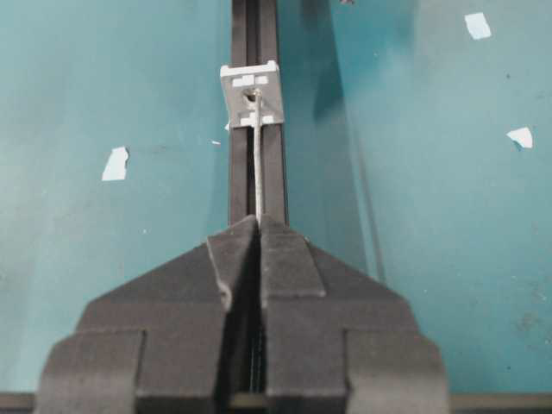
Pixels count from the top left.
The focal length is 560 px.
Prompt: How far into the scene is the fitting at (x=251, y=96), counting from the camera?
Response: 19.5 cm.

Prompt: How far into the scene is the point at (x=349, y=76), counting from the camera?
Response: 26.7 cm.

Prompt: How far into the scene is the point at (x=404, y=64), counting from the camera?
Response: 26.7 cm.

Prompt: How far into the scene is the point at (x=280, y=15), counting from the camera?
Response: 29.5 cm.

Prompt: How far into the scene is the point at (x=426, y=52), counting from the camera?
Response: 27.0 cm.

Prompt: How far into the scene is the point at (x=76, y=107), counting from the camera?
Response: 27.4 cm.

